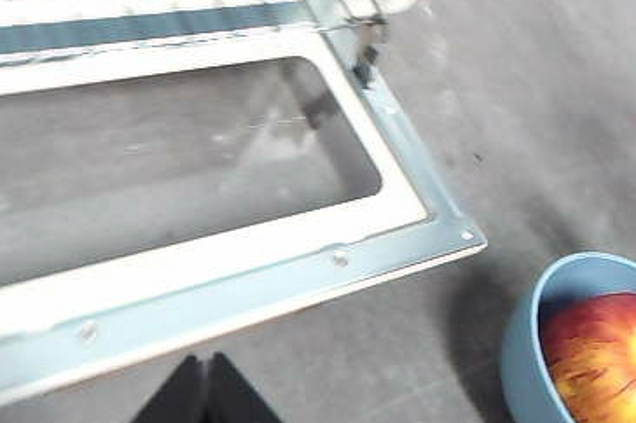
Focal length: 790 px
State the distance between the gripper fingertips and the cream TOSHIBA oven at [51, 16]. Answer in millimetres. About 273 mm.
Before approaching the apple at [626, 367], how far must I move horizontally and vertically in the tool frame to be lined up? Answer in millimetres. 183 mm to the right and 127 mm down.
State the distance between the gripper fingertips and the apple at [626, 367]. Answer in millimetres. About 296 mm.
